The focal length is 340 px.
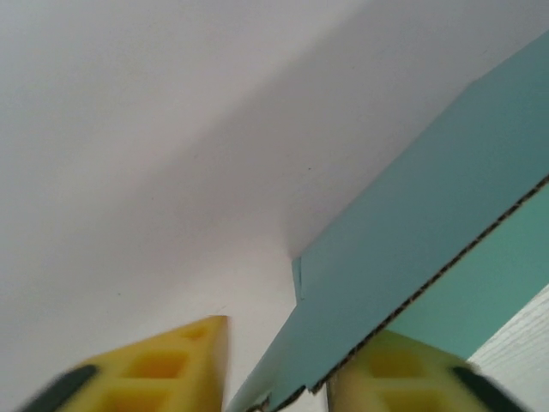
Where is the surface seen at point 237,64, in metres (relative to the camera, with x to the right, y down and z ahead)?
(-0.022, -0.089, 0.211)

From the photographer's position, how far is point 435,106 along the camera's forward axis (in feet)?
0.640

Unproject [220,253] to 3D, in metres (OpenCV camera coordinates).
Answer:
(-0.032, 0.029, 0.208)

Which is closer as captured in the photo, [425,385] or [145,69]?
[425,385]

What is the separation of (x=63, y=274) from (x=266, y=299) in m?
0.136

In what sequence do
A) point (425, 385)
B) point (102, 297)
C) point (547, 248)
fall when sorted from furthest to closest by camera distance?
point (102, 297)
point (547, 248)
point (425, 385)

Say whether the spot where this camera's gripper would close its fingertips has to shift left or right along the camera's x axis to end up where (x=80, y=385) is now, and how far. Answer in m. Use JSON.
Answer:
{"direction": "left", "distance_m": 0.036}

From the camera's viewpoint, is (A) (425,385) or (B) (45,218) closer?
(A) (425,385)

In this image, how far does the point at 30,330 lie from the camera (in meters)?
0.222

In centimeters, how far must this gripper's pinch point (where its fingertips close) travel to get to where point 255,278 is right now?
11.3

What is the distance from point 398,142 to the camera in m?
0.197

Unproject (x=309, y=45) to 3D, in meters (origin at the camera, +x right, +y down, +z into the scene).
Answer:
(0.023, -0.099, 0.205)

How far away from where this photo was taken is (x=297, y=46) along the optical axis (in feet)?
0.677

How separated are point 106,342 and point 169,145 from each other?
0.133 meters

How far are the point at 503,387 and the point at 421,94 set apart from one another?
17.2 centimetres

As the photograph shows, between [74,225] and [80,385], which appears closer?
[80,385]

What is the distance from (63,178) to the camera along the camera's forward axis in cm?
22.3

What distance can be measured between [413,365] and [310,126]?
15.9 centimetres

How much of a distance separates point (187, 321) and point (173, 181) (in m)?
0.088

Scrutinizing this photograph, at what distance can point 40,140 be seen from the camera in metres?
0.226

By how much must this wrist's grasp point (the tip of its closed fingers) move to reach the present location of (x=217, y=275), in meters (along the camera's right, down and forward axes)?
(-0.035, 0.009, 0.115)

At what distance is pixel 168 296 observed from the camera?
8.33 inches

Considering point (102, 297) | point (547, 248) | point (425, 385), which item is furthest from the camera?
point (102, 297)

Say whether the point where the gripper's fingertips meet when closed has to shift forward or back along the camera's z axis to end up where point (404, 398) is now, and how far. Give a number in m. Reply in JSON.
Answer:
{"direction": "back", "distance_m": 0.034}

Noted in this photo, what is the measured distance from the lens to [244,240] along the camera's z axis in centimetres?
20.7

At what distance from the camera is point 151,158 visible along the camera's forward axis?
0.708ft

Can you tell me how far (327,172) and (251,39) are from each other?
9.6 centimetres
